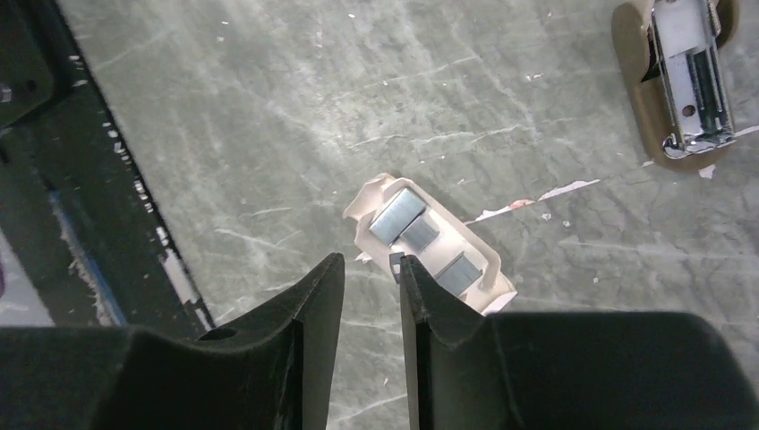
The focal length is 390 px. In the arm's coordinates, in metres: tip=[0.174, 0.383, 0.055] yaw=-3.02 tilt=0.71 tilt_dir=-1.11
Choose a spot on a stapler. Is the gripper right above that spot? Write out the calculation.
Stapler: at (670, 33)
Going straight down, the gripper lands at: (394, 238)
Gap right in the picture ~ 0.098 m
Gap up in the picture ~ 0.081 m
Picture right, in the arm's axes = (cos(yaw), sin(yaw)) = (cos(-3.02), sin(-3.02)) = (-0.993, -0.121)
Picture up, in the arm's axes = (-sin(yaw), cos(yaw)) = (0.121, -0.993)
Move = gap right * picture right + gap up * picture up = 0.098 * (-0.993, -0.121) + 0.081 * (0.121, -0.993) = (-0.088, -0.092) m
Goal = tip + move = (0.174, 0.383) + (-0.088, -0.092) = (0.086, 0.291) m
Distance to move = sqrt((-0.088)**2 + (-0.092)**2) = 0.127 m
Lined up (within 0.02 m)? 0.127 >= 0.02, so no
